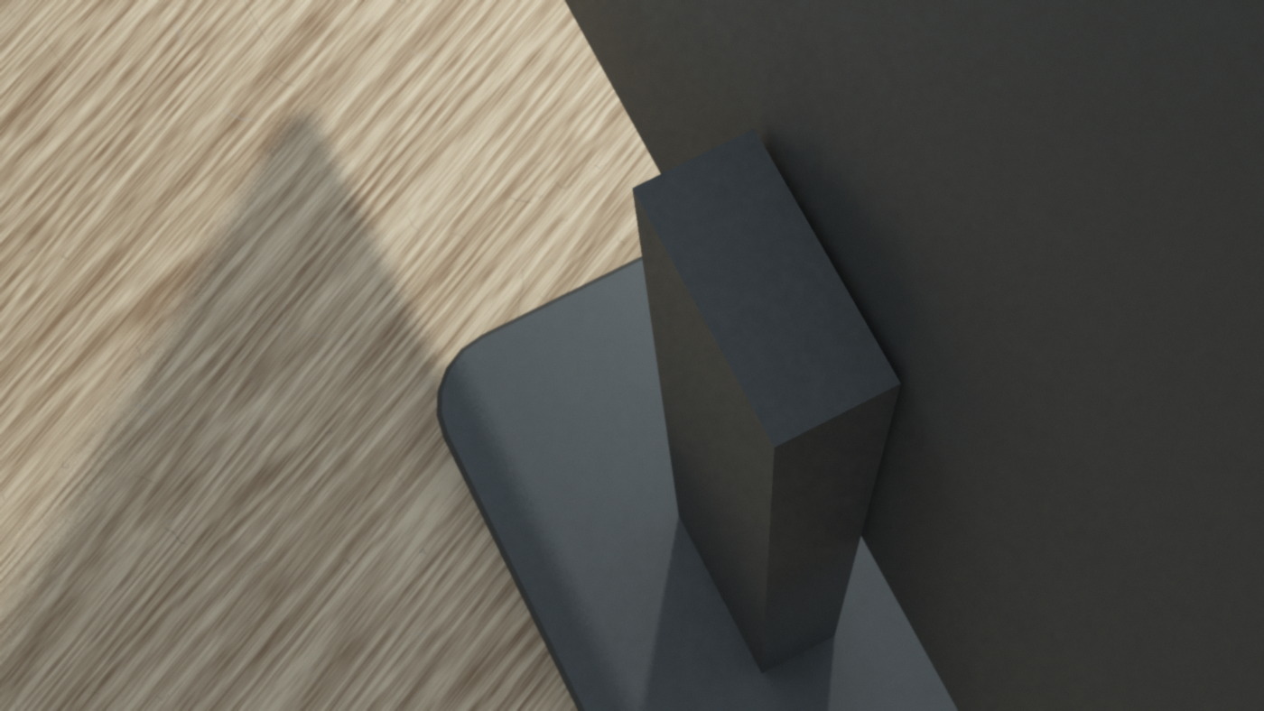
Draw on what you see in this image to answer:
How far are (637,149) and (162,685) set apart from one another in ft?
0.758

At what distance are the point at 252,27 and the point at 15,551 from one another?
19.4 centimetres

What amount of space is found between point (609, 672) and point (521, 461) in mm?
72

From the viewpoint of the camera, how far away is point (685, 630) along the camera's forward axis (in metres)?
0.612

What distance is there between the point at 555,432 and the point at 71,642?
6.52 inches

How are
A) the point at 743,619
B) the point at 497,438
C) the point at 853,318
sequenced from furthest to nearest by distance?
the point at 497,438, the point at 743,619, the point at 853,318

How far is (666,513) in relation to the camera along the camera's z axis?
62.3cm

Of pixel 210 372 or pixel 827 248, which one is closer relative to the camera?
pixel 827 248

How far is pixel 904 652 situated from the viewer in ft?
1.991

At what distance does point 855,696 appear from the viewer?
0.604m

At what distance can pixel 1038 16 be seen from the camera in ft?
0.691

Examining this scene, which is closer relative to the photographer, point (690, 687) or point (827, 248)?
point (827, 248)

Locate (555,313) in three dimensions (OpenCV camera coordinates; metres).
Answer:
(-0.024, -0.013, 0.645)

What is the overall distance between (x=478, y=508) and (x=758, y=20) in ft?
1.060

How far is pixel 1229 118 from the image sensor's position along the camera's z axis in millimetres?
178

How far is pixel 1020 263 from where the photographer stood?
0.845ft

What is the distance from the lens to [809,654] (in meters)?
0.608

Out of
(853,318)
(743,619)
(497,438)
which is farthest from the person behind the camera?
(497,438)

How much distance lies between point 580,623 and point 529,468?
5.2 centimetres

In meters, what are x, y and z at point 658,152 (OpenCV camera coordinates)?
(0.007, -0.051, 0.499)

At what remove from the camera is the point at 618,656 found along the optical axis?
2.005 feet

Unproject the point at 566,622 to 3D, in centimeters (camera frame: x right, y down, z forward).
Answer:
(-2.0, 8.2, 61.5)
